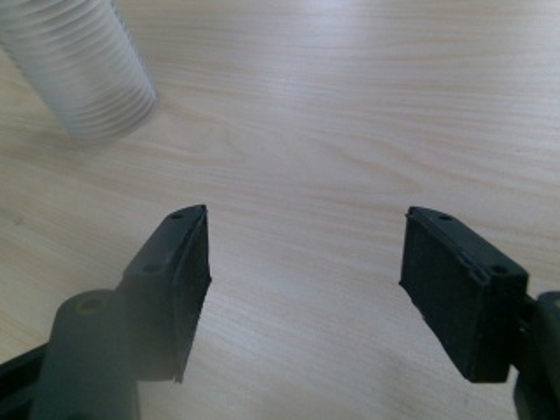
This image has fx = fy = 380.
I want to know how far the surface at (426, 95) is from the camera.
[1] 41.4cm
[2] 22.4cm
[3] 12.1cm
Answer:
[2] 22.4cm
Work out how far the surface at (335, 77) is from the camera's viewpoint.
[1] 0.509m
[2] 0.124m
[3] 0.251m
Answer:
[3] 0.251m
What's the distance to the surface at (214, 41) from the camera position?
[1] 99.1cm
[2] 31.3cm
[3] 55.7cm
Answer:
[2] 31.3cm
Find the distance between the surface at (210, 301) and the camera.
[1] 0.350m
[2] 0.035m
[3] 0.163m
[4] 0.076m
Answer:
[3] 0.163m
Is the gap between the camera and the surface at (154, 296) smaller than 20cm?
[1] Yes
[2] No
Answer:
[1] Yes
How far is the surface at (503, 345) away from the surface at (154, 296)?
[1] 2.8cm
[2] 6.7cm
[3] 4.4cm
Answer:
[2] 6.7cm
